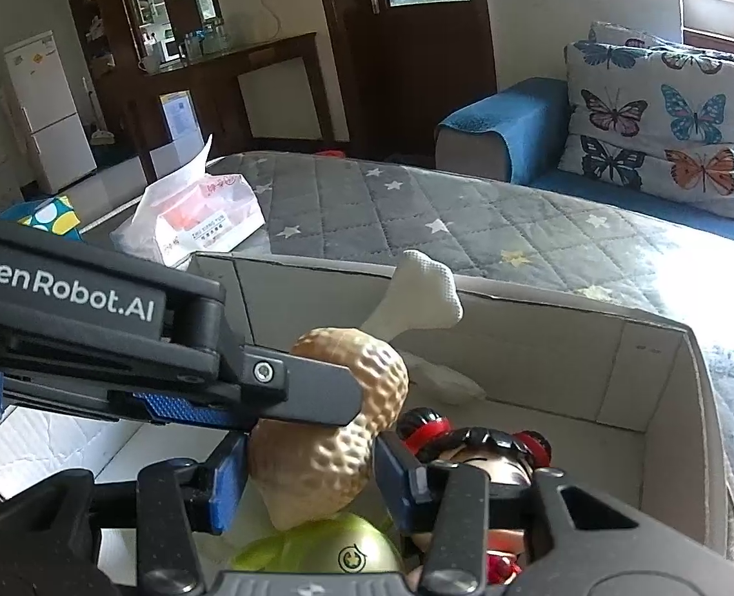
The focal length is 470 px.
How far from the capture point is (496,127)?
109.4 centimetres

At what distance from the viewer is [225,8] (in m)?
2.379

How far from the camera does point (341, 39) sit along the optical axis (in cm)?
214.6

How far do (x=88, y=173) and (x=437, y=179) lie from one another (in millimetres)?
3929

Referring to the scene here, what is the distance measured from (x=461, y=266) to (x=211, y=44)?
2.573 metres

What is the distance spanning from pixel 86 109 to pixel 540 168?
13.450ft

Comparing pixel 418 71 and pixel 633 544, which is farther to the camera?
pixel 418 71

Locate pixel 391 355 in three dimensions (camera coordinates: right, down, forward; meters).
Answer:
(0.008, 0.019, 0.160)

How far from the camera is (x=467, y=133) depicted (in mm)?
1119

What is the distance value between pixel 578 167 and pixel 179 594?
4.752 ft

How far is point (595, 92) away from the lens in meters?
1.241

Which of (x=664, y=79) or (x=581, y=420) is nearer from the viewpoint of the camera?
(x=581, y=420)

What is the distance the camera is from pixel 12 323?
0.200 ft

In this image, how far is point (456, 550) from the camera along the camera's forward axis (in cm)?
6.4

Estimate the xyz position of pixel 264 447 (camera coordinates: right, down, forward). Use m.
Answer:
(-0.029, 0.042, 0.129)

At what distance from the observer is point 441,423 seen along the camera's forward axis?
6.88 inches

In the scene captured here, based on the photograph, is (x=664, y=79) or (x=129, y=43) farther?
(x=129, y=43)

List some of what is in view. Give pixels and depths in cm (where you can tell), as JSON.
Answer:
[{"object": "doll", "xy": [478, 459]}, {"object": "toy drumstick", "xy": [422, 297], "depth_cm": 21.2}]
